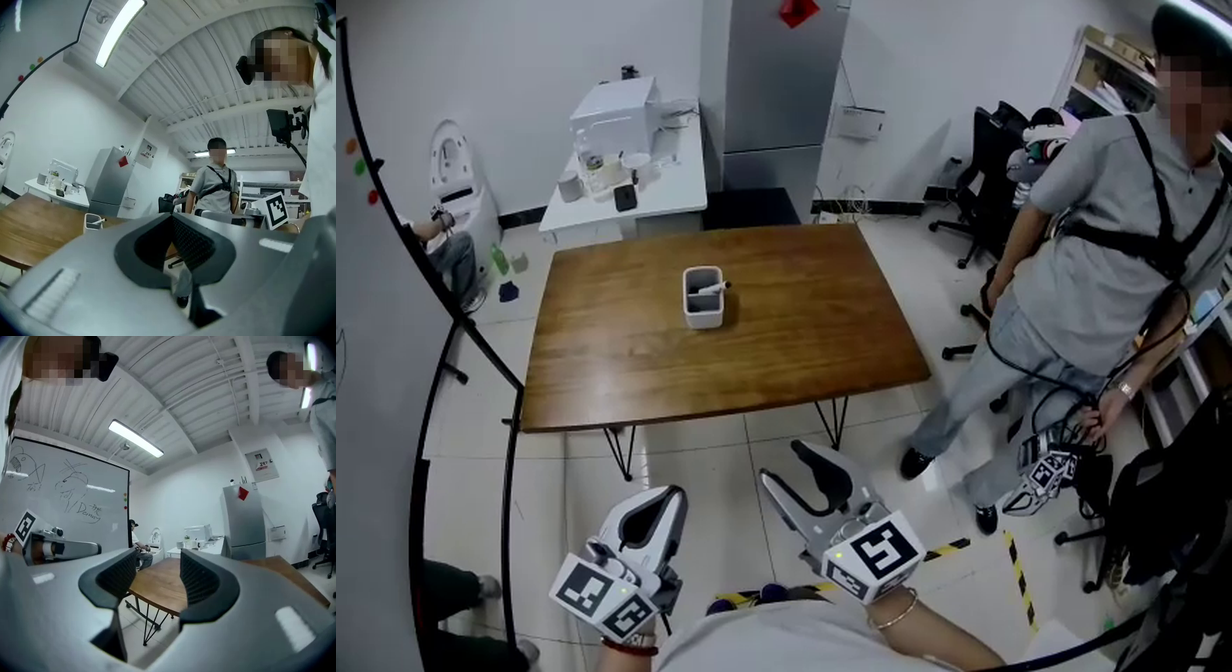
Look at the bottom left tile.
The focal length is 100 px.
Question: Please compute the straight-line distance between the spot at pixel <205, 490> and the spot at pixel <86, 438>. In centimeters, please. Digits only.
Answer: 291.0

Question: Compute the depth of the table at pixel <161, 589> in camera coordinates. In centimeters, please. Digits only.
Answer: 42.9

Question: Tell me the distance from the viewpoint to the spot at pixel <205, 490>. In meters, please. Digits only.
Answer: 2.126

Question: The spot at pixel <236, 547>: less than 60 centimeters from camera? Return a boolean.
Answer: false

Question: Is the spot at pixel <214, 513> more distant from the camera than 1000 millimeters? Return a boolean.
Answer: true

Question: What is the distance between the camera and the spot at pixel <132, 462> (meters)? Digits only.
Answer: 2.757

